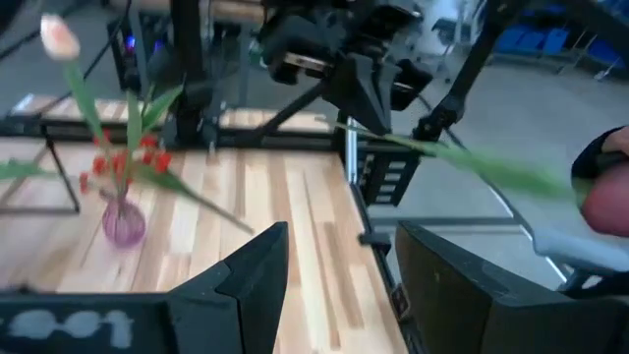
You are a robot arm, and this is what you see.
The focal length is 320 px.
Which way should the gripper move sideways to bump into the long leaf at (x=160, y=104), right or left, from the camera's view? Left.
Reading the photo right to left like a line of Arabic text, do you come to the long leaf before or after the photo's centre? After.
